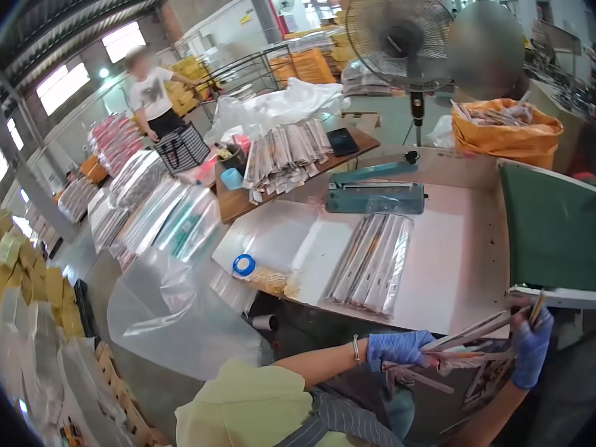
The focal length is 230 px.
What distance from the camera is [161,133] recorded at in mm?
1943

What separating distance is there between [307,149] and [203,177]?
0.73 metres

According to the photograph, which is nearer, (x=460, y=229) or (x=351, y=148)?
(x=460, y=229)

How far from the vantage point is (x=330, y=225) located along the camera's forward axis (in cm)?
71.3

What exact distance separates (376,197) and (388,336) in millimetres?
440

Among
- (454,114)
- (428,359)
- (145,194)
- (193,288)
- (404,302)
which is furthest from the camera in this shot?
(145,194)

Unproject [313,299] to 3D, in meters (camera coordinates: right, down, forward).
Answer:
(0.039, 0.203, 0.591)

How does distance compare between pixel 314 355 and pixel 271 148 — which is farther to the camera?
pixel 271 148

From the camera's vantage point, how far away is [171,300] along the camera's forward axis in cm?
51.1

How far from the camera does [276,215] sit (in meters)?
0.81

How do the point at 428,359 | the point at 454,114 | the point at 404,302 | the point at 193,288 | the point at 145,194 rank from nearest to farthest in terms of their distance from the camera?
the point at 428,359 → the point at 404,302 → the point at 193,288 → the point at 454,114 → the point at 145,194

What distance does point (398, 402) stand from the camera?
42.6cm

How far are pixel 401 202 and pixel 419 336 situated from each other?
427 mm

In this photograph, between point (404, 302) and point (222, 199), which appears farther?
point (222, 199)

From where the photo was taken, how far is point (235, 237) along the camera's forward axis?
70.4 centimetres

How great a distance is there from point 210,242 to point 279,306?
457 millimetres

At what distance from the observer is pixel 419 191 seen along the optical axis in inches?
24.09

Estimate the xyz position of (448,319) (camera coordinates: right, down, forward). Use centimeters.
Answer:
(35.9, 23.8, 43.0)

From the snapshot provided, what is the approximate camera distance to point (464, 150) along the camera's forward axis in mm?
571

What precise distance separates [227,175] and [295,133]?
30.0cm

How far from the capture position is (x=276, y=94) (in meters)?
1.77

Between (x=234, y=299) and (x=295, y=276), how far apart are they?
0.33 m

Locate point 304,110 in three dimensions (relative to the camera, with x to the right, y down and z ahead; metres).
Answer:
(0.041, -0.820, 1.522)
